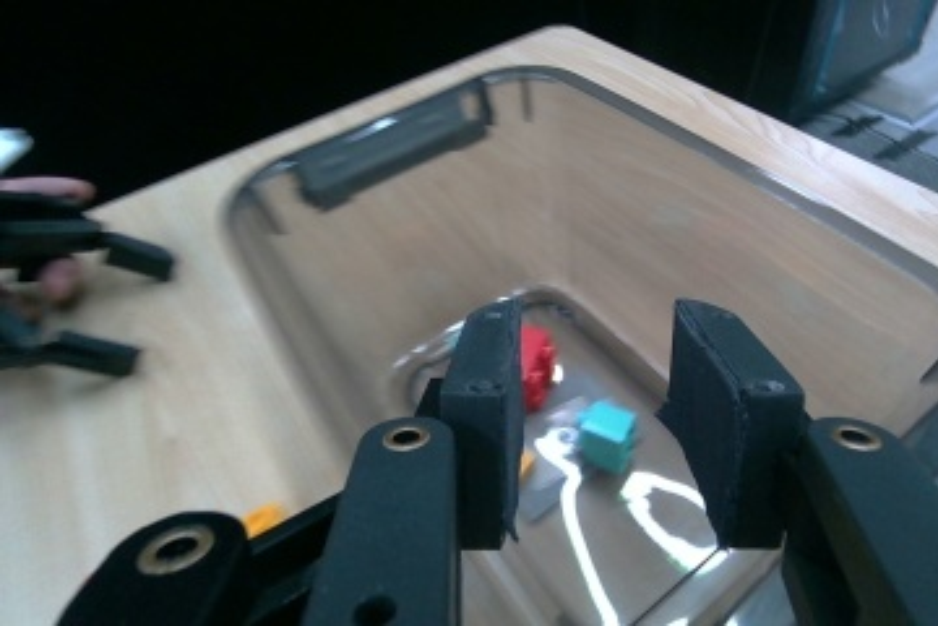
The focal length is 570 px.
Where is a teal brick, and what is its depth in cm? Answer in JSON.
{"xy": [608, 436], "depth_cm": 23.8}
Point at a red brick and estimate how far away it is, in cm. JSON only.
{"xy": [538, 366], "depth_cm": 27.6}
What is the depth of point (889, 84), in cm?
168.7
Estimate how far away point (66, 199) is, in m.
0.350
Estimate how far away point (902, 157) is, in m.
1.450
